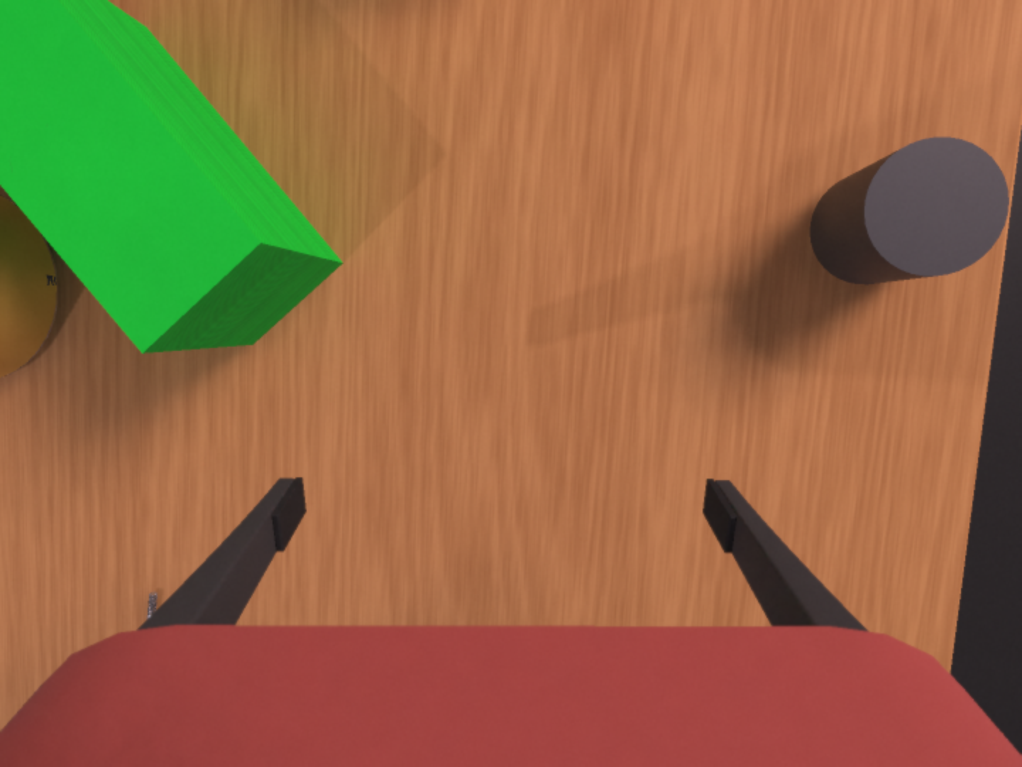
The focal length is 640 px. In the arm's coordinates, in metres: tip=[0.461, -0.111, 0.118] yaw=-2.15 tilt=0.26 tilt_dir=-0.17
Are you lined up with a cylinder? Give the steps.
Cylinder: at (911, 213)
Spot straight below the gripper: (527, 438)
Error right in the image: about 0.107 m
Error up in the image: about 0.072 m
Image right, in the arm's axes = (cos(yaw), sin(yaw)) = (cos(-2.15), sin(-2.15)) = (-0.547, -0.837)
Image up, in the arm's axes = (-sin(yaw), cos(yaw)) = (0.837, -0.547)
Move = error right * image right + error up * image up = 0.107 * (-0.547, -0.837) + 0.072 * (0.837, -0.547) = (0.002, -0.129) m
New position = tip + move = (0.461, -0.111) + (0.002, -0.129) = (0.463, -0.240) m
Distance to move = sqrt(0.002^2 + (-0.129)^2) = 0.129 m
Lined up (within 0.02 m)? 0.129 >= 0.02, so no
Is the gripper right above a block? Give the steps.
Block: at (145, 182)
Spot straight below the gripper: (527, 438)
Error right in the image: about -0.100 m
Error up in the image: about 0.079 m
Image right, in the arm's axes = (cos(yaw), sin(yaw)) = (cos(-2.15), sin(-2.15)) = (-0.547, -0.837)
Image up, in the arm's axes = (-sin(yaw), cos(yaw)) = (0.837, -0.547)
Move = error right * image right + error up * image up = -0.100 * (-0.547, -0.837) + 0.079 * (0.837, -0.547) = (0.121, 0.040) m
New position = tip + move = (0.461, -0.111) + (0.121, 0.040) = (0.582, -0.071) m
Distance to move = sqrt(0.121^2 + 0.040^2) = 0.127 m
Lined up (within 0.02 m)? 0.127 >= 0.02, so no
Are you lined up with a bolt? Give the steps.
Bolt: at (152, 604)
Spot straight below the gripper: (527, 438)
Error right in the image: about -0.146 m
Error up in the image: about -0.068 m
Image right, in the arm's axes = (cos(yaw), sin(yaw)) = (cos(-2.15), sin(-2.15)) = (-0.547, -0.837)
Image up, in the arm's axes = (-sin(yaw), cos(yaw)) = (0.837, -0.547)
Move = error right * image right + error up * image up = -0.146 * (-0.547, -0.837) + (-0.068) * (0.837, -0.547) = (0.023, 0.159) m
New position = tip + move = (0.461, -0.111) + (0.023, 0.159) = (0.484, 0.048) m
Distance to move = sqrt(0.023^2 + 0.159^2) = 0.161 m
Lined up (within 0.02 m)? 0.161 >= 0.02, so no
